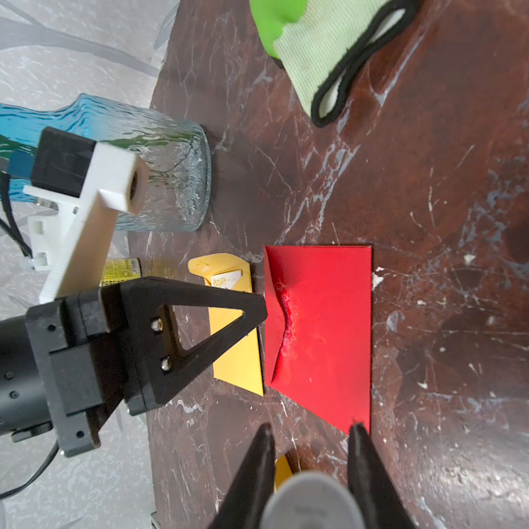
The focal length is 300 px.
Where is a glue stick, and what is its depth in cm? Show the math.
Location: (310, 501)
Endpoints: (268, 500), (355, 500)
Size in the image = 355 − 268 = 87 px
Real size ≈ 1.9 cm
Depth = focal length × real size ÷ size in the image = 300 × 1.9 ÷ 87 = 6.6 cm
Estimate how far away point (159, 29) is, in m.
0.446
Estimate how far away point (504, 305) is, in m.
0.119
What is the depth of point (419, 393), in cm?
14.9
